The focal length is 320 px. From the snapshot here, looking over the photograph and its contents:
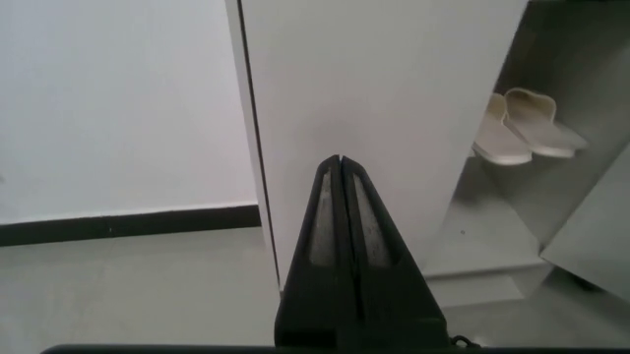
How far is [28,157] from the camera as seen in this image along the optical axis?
2.429 feet

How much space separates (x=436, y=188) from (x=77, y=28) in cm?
68.1

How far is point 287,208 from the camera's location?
469 mm

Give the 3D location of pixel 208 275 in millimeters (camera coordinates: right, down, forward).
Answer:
(-274, 244, 833)

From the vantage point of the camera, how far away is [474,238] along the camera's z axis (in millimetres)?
716

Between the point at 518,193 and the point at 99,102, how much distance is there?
37.44 inches

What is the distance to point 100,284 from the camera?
818 mm

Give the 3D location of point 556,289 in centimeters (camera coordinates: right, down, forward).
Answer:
(61.2, 27.4, 81.2)

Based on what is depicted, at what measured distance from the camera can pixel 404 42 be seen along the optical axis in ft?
1.088

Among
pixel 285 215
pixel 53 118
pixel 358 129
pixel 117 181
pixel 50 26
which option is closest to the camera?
pixel 358 129

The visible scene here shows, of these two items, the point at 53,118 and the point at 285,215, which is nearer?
the point at 285,215

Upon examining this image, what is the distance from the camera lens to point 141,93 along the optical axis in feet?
2.194

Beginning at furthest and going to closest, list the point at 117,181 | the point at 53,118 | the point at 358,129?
the point at 117,181 > the point at 53,118 > the point at 358,129

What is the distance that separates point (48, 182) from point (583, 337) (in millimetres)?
1313

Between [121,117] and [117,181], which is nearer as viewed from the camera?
[121,117]

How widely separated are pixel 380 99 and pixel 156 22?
464 mm

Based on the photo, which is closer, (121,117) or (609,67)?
(609,67)

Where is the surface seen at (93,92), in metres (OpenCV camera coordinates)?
(-0.454, -0.181, 0.659)

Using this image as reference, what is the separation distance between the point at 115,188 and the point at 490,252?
0.904 metres

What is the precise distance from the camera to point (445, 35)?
0.332 m

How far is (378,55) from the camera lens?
1.105 feet

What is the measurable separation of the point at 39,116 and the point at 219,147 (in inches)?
14.56

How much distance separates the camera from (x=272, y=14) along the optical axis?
29.8cm
